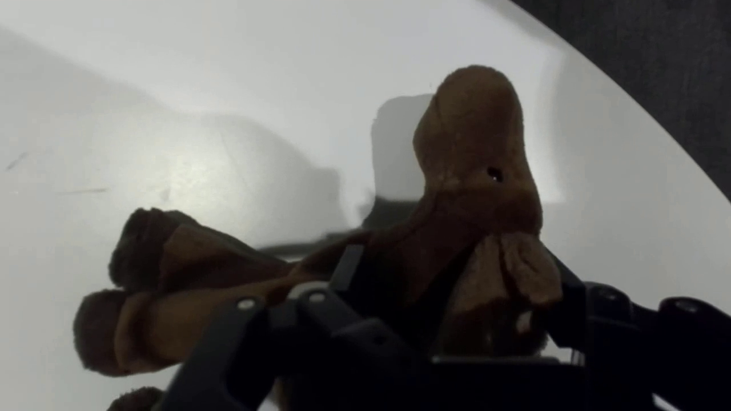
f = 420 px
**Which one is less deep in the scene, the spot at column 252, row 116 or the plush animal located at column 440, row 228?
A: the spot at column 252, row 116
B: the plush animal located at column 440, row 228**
B

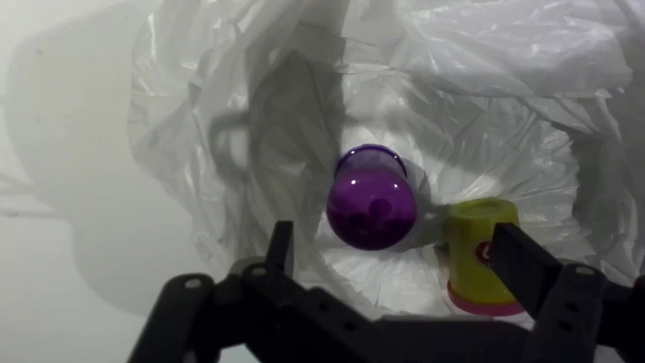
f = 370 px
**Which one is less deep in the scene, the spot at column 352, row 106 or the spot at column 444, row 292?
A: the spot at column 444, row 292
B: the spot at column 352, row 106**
B

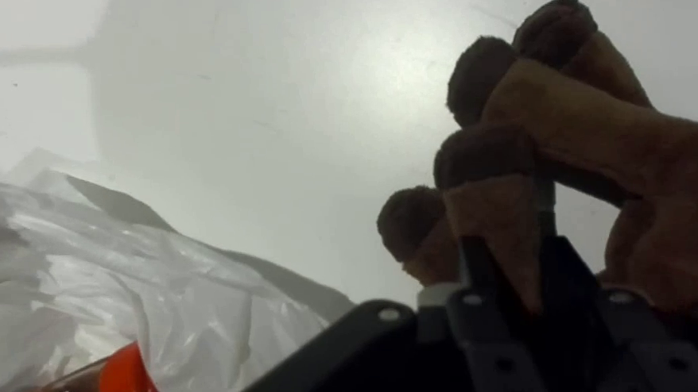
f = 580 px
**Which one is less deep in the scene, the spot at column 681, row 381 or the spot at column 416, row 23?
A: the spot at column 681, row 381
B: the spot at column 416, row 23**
A

